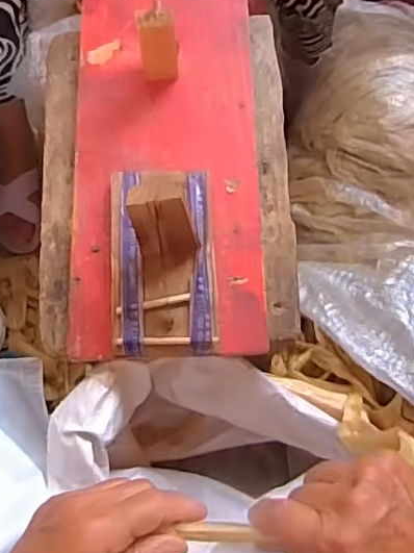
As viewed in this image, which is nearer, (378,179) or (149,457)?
(149,457)

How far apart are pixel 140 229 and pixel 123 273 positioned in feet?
0.173

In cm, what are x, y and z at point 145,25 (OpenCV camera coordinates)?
(-5.4, -21.6, 50.1)

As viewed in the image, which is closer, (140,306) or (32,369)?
(140,306)

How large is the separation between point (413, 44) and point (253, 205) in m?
0.465

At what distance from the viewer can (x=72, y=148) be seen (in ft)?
1.819

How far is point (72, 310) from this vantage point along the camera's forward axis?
0.493 metres

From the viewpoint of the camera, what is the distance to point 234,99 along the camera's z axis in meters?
0.556

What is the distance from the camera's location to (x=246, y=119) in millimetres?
549

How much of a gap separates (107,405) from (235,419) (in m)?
0.151

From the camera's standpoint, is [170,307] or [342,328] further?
[342,328]

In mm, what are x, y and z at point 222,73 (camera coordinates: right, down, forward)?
(14, -196, 564)

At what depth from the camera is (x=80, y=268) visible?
1.659 feet

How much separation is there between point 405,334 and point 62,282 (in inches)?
14.07

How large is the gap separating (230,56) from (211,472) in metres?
0.462

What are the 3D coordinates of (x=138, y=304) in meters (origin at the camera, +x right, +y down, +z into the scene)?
(-0.056, 0.023, 0.472)

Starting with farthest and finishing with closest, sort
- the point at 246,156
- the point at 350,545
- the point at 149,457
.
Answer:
the point at 149,457
the point at 246,156
the point at 350,545

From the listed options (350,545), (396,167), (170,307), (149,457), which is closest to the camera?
(350,545)

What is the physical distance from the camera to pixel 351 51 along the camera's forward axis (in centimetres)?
86.5

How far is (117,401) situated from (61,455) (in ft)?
0.202

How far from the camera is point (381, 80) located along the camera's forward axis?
0.809 meters

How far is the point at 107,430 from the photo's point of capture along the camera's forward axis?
0.471 metres

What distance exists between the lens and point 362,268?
68.5 centimetres
